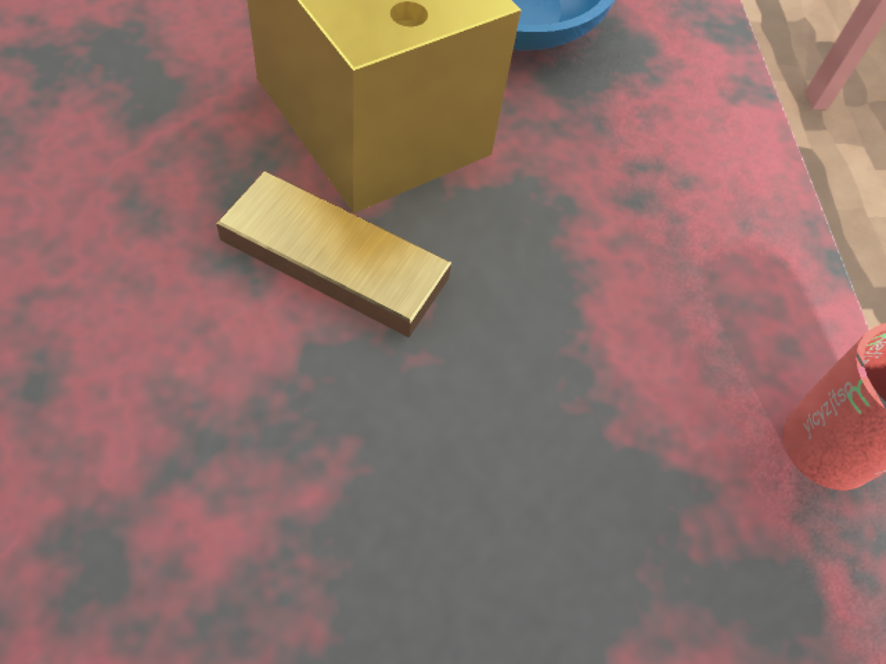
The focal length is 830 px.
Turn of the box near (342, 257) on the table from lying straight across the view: 28°
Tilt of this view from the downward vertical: 32°
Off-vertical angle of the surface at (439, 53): 0°
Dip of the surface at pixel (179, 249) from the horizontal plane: 0°
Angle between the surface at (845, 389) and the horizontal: 89°
